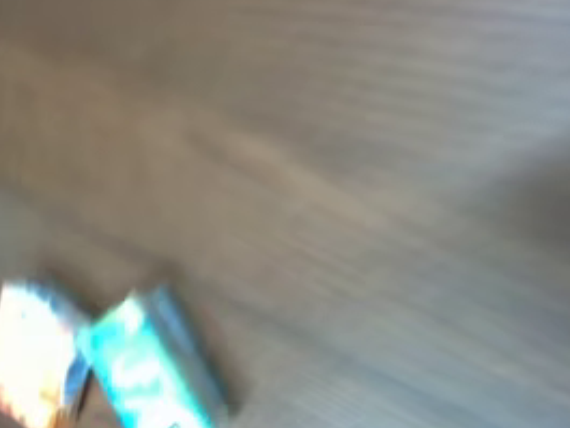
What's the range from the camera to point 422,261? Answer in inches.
11.0 in

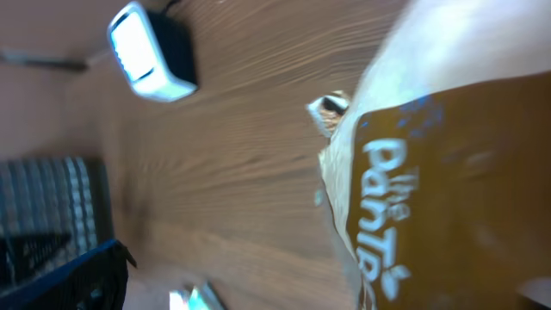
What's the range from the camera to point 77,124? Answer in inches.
32.6 in

